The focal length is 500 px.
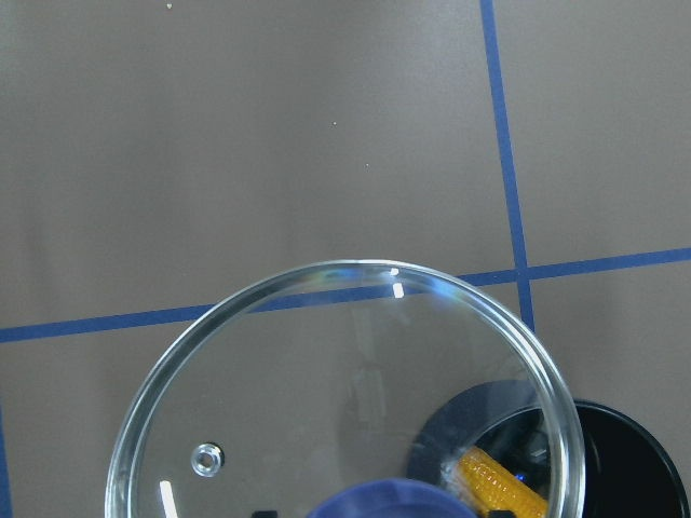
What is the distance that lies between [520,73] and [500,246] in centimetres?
13.8

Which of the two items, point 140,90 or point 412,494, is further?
point 140,90

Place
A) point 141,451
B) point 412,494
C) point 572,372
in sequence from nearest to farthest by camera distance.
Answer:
point 412,494
point 141,451
point 572,372

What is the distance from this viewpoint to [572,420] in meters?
0.215

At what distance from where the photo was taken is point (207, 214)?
14.70 inches

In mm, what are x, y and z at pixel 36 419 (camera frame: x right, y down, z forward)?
(-224, 114, 361)

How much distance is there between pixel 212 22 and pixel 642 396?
0.446 metres

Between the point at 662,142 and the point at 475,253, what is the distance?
0.180 m

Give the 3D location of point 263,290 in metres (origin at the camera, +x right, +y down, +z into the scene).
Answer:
(-0.035, 0.013, 0.218)

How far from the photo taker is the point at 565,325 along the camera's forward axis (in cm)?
39.7

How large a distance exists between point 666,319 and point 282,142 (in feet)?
1.107

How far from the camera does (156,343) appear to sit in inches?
14.53

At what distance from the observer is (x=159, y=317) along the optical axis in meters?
0.370

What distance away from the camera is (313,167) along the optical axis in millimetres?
380

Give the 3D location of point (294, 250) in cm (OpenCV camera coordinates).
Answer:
(-3.9, -0.8, 37.9)

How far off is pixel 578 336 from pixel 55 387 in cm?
39.8

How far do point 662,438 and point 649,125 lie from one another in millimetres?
254

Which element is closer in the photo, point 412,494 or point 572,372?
point 412,494

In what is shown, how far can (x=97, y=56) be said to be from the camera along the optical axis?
367mm

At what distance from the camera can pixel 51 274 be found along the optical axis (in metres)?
0.363

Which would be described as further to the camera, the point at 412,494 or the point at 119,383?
the point at 119,383

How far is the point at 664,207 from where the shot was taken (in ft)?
1.327

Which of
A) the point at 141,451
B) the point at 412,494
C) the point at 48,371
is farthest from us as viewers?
the point at 48,371
